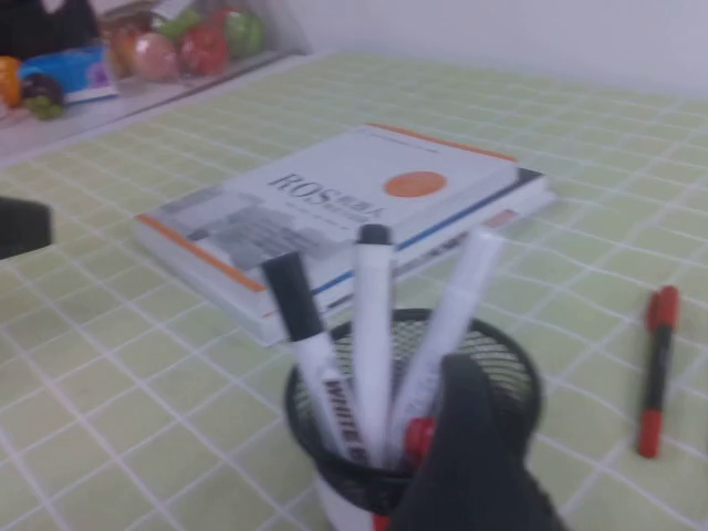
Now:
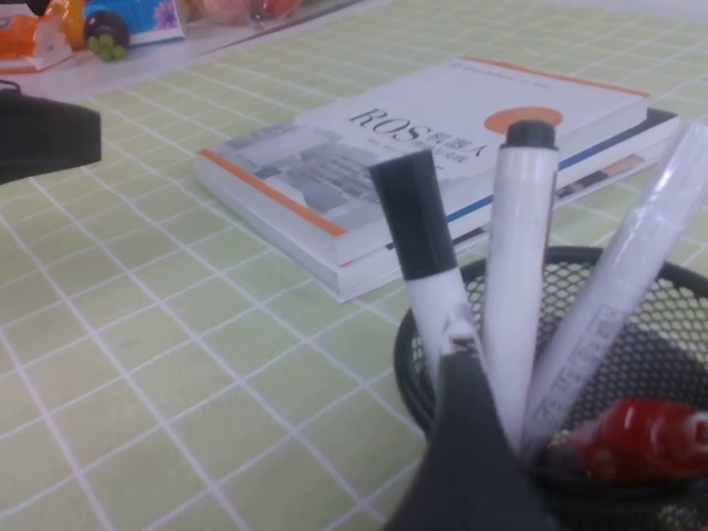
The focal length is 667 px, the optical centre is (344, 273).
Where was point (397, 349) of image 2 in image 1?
[286, 392]
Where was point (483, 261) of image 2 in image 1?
[349, 323]
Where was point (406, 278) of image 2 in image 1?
[291, 340]
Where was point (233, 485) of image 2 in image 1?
[176, 503]
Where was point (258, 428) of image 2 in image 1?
[195, 457]
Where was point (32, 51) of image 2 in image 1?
out of view
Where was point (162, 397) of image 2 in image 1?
[113, 436]
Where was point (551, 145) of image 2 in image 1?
[386, 242]
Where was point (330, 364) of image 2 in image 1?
[254, 400]
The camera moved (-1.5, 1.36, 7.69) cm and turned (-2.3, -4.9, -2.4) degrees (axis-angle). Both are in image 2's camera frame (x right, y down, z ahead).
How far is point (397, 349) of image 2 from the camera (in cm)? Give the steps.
In image 1: (286, 392)
Lens distortion: small
Without the rotation = (286, 392) rotated by (2.3, 4.9, 2.4) degrees = (339, 363)
Parallax in x = 339 - 397 = -58 px
Pixels from centre = 339 - 344 = -5 px
Depth = (focal length · move right - pixels from centre · move ahead) / parallax = (667 · (-1.5) - (-5) · 7.69) / (-58) = (-1000.5 - (-38.45)) / (-58) = -962.05 / (-58) = 16.6 cm
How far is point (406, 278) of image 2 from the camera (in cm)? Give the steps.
In image 1: (291, 340)
Lens distortion: small
Without the rotation = (291, 340) rotated by (2.3, 4.9, 2.4) degrees = (346, 312)
Parallax in x = 346 - 406 = -60 px
Pixels from centre = 346 - 344 = 2 px
Depth = (focal length · move right - pixels from centre · move ahead) / parallax = (667 · (-1.5) - 2 · 7.69) / (-60) = (-1000.5 - 15.38) / (-60) = -1015.88 / (-60) = 16.9 cm
